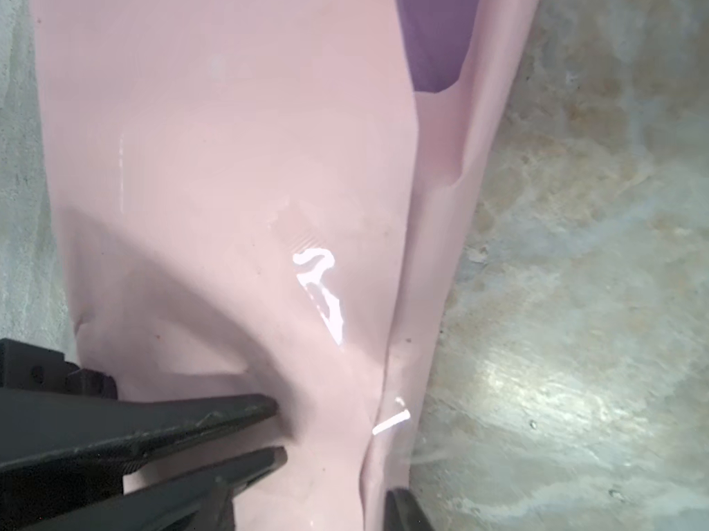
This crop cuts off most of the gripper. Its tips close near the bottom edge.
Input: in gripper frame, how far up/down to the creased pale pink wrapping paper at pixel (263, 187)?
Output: up 4.8 centimeters
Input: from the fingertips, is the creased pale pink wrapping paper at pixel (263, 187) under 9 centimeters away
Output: yes
